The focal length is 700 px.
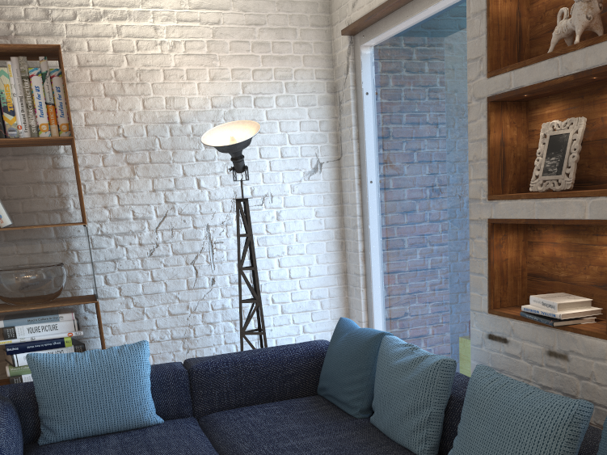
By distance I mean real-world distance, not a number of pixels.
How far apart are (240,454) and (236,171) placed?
5.97 ft

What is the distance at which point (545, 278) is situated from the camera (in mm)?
2721

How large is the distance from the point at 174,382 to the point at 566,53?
2156 millimetres

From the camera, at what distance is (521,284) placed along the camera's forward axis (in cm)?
283

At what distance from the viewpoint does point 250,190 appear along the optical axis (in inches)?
177

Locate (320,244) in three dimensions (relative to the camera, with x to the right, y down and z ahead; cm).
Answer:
(11, 11, 464)

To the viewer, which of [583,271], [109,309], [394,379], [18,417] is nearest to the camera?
[583,271]

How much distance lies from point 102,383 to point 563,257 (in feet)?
6.55

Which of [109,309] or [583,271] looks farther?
[109,309]

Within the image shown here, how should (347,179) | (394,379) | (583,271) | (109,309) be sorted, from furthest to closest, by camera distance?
(347,179) → (109,309) → (394,379) → (583,271)

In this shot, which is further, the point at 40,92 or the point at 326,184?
the point at 326,184

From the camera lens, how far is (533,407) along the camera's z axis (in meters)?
1.93

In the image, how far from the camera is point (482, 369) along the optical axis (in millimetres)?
2279

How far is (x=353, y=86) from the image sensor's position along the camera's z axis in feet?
14.6

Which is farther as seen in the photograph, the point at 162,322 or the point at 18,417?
the point at 162,322

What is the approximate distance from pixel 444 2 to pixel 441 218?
0.97m

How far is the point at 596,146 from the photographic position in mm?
2456

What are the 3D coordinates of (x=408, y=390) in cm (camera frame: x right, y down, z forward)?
(40, 61, 261)

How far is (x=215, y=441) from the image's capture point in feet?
9.81

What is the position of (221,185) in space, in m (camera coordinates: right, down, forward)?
(-0.49, -0.24, 4.43)

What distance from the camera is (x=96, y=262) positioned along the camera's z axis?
4.20 metres

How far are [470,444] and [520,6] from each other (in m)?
1.63

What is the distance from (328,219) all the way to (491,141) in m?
1.99
